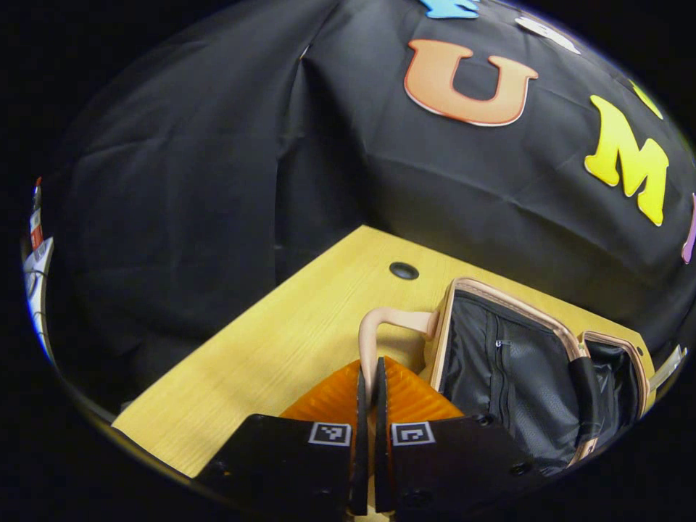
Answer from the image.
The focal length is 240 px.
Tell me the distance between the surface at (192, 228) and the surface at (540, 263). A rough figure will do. 805 mm
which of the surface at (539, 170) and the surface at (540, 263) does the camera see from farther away the surface at (540, 263)
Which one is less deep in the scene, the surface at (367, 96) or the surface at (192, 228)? the surface at (367, 96)
